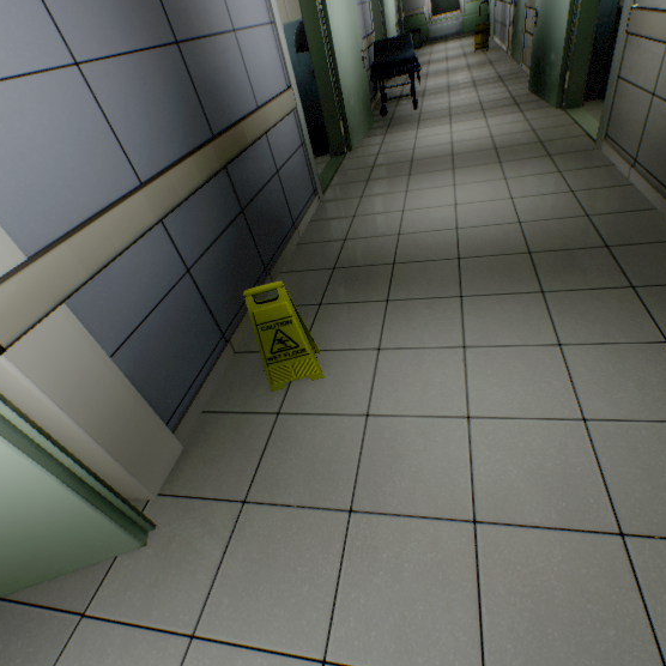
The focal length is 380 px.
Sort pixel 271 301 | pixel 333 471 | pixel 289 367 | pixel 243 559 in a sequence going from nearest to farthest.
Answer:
pixel 243 559 → pixel 333 471 → pixel 271 301 → pixel 289 367

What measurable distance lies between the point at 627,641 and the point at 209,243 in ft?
8.50

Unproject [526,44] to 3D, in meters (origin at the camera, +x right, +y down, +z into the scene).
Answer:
(3.81, -5.64, 7.45)

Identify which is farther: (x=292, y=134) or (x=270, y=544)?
(x=292, y=134)

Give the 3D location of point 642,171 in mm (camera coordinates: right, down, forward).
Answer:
(2564, -1329, 3066)

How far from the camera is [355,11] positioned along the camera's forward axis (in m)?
5.63

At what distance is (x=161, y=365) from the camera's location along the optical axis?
2.00 metres

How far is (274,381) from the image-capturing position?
7.31 feet

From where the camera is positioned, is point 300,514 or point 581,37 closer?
point 300,514

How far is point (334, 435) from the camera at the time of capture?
1.92 meters

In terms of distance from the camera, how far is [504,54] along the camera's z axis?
9631 millimetres

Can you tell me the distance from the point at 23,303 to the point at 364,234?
273 centimetres

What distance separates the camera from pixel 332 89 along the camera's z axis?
514 centimetres

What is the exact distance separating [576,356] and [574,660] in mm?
1332

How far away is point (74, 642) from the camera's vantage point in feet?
4.83

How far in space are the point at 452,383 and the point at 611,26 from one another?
5.73m

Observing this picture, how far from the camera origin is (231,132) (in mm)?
2636

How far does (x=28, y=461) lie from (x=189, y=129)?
1.91 metres

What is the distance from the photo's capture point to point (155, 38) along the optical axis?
6.78 ft

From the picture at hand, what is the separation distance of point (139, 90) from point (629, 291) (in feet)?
9.48

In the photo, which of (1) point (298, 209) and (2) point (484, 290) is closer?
(2) point (484, 290)

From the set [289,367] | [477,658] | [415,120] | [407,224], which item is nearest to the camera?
[477,658]

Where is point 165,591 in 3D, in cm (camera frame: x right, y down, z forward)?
(-66, 103, 153)
